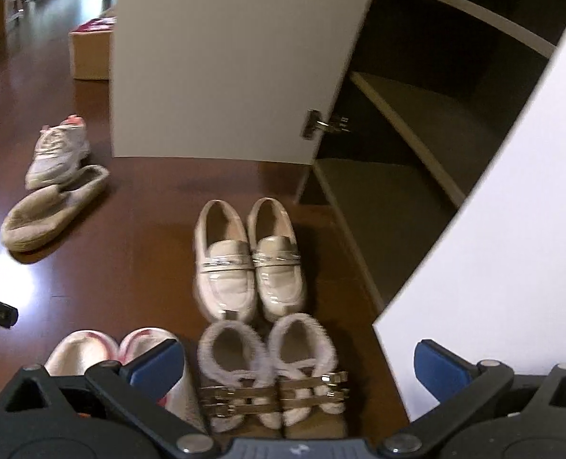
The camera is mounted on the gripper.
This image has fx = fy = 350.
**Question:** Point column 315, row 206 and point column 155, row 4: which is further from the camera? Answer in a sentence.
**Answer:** Of point column 315, row 206 and point column 155, row 4, the camera is farther from point column 315, row 206.

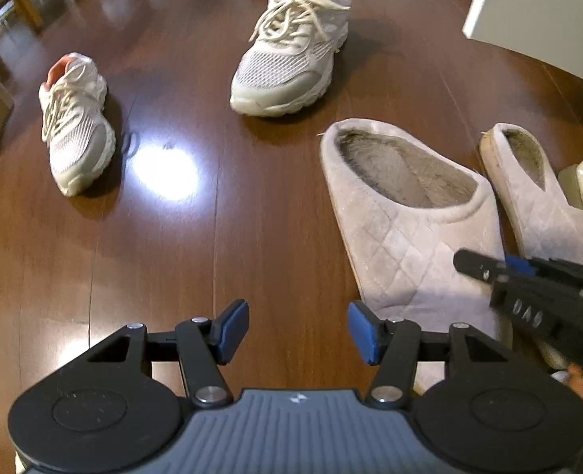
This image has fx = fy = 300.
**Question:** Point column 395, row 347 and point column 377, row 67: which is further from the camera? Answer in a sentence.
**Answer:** Of point column 395, row 347 and point column 377, row 67, the camera is farther from point column 377, row 67.

